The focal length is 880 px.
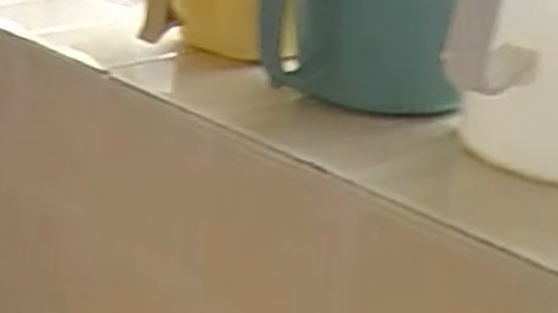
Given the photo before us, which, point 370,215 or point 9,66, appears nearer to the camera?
point 370,215

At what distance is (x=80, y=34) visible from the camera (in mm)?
454

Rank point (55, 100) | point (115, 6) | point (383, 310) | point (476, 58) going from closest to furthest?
point (476, 58), point (383, 310), point (55, 100), point (115, 6)

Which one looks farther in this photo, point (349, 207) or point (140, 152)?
point (140, 152)

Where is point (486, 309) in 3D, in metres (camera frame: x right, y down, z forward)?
(0.059, 0.044, 0.271)

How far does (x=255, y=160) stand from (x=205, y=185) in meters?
0.04

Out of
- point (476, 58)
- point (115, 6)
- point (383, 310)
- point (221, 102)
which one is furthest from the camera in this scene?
point (115, 6)

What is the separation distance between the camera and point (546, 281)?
254 millimetres

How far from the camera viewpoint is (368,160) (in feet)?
1.03

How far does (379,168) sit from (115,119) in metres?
0.14

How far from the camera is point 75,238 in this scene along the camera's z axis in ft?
1.48

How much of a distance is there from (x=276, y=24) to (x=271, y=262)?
0.317 feet

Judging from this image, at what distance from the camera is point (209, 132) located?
0.34 meters

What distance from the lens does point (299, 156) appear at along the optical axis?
31.4 cm

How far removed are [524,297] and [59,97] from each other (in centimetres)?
25.8

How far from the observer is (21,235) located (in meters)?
0.49

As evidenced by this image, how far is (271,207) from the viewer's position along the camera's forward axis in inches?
12.96

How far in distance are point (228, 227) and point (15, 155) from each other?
0.584 feet

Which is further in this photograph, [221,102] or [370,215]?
[221,102]

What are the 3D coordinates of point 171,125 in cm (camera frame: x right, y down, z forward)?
(-4.5, -1.3, 36.4)

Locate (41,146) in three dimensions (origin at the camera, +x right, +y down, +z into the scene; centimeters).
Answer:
(-12.6, -0.5, 46.0)

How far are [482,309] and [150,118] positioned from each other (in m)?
0.17

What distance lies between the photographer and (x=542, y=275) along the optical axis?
254 millimetres
